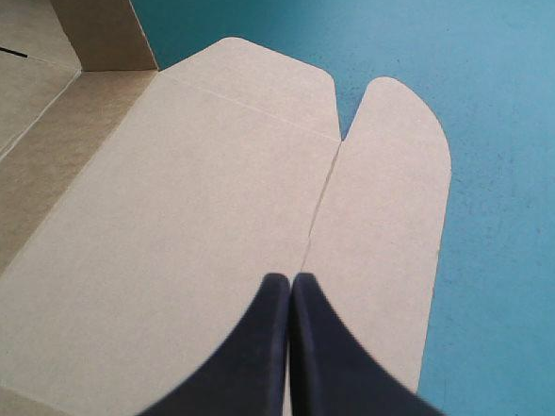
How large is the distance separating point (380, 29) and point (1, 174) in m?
0.409

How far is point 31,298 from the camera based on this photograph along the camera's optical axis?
1.088 ft

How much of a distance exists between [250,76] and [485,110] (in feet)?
0.780

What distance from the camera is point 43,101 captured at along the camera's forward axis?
43.4 cm

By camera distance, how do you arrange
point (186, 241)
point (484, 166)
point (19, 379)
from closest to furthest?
point (19, 379) < point (186, 241) < point (484, 166)

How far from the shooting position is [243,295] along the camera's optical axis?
34.0 centimetres

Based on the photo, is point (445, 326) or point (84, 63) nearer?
point (445, 326)

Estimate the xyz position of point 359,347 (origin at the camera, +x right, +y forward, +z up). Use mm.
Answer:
(15, 85, -25)

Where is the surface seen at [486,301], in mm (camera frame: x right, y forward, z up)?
(154, 347, -68)

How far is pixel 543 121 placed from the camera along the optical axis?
1.490ft

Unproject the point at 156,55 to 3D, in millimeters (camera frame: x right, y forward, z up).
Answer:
(-125, 481, 159)

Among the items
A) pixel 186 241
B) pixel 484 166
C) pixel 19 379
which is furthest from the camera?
pixel 484 166

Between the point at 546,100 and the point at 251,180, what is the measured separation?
1.042 ft

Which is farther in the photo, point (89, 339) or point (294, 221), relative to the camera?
point (294, 221)

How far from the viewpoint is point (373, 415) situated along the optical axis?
64 millimetres

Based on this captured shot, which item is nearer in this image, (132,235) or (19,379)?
(19,379)

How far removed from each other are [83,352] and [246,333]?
264 millimetres

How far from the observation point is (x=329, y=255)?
0.362m

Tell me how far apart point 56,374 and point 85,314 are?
0.130 ft

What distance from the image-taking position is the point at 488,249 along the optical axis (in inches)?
14.60

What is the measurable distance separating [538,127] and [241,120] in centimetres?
28.7

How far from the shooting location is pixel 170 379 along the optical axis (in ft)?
1.003

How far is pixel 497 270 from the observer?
1.185ft
